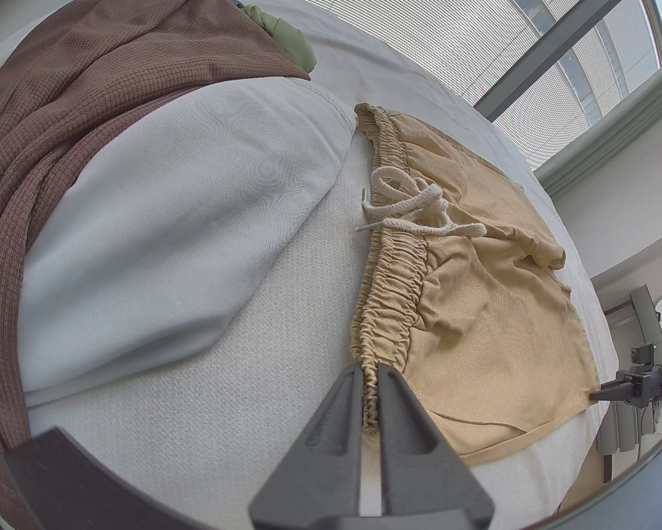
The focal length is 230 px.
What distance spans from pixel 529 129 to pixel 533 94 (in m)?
0.263

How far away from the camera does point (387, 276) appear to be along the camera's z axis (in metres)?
0.118

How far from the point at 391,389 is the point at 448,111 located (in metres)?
0.662

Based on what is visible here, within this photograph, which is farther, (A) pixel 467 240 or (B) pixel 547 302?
(B) pixel 547 302

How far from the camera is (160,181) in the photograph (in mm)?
80

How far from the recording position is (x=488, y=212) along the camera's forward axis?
0.243 m

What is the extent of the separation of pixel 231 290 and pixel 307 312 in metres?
0.041

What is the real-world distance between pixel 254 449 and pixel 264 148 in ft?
0.477

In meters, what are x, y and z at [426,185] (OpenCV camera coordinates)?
(0.078, -0.065, 0.170)

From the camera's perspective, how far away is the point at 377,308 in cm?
10.9

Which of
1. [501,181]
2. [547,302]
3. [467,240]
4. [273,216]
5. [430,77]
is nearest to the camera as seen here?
[273,216]

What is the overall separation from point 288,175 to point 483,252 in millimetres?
182

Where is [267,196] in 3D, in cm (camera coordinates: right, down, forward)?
(-3.5, -3.6, 11.9)

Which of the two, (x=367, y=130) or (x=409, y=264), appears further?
(x=367, y=130)

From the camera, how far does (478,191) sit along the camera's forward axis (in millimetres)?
269

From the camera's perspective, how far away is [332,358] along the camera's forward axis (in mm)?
115

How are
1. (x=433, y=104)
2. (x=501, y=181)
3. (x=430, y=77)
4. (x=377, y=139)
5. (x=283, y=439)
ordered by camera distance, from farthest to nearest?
1. (x=430, y=77)
2. (x=433, y=104)
3. (x=501, y=181)
4. (x=377, y=139)
5. (x=283, y=439)

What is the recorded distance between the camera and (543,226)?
0.310 m

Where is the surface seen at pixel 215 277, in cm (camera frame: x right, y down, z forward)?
(-4.9, 0.6, 9.5)

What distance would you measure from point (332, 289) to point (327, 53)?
0.410 metres

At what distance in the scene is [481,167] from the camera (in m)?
0.334

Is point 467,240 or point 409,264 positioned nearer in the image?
point 409,264

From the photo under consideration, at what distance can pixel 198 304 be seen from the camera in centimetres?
8.7
